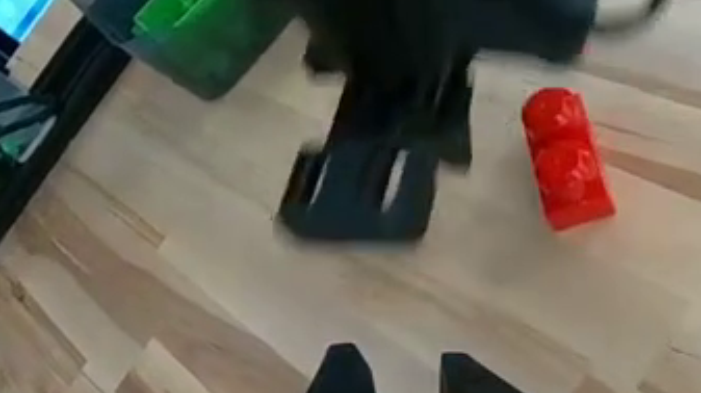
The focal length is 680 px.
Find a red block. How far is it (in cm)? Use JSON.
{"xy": [564, 159], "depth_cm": 31.3}
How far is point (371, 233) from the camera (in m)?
0.234
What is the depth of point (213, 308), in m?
0.427
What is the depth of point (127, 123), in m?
0.547
